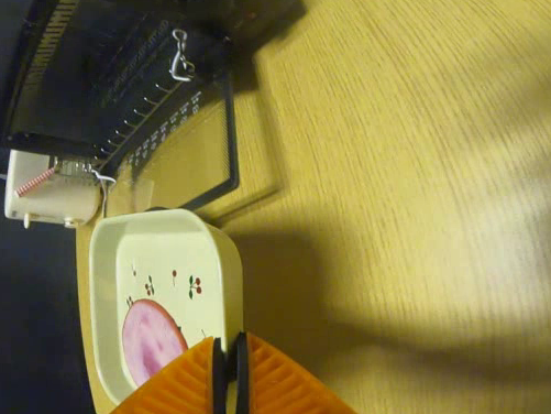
please estimate depth for the spot at column 404, row 405
I need it in centimeters. No need to be exact. 16 cm
what is distance of the spot at column 279, row 1 to the camera
I need it in centimeters. No need to be exact. 22 cm
I need to know which is nearer the camera, the spot at column 368, row 246 or the spot at column 43, row 274. The spot at column 368, row 246
In three-dimensional space, how far apart are the spot at column 363, row 269 and the spot at column 43, row 274 (centimeters)? No need to be exact. 123 cm
how about the spot at column 464, row 99, is it farther than 27 cm from the camera
Write 1 for yes and 0 for no. 0
What is the distance between the camera and the spot at column 239, row 337 (centimeters)? No need to be exact. 14 cm
